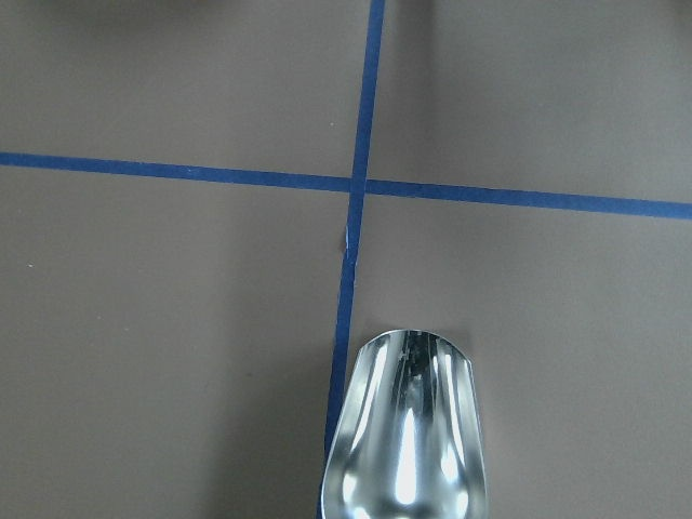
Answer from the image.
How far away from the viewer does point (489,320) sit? 330 mm
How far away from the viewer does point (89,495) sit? 364 mm
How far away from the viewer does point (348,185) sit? 345 mm
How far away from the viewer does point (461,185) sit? 335 mm
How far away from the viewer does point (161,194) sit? 364 mm
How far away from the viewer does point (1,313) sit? 378 mm
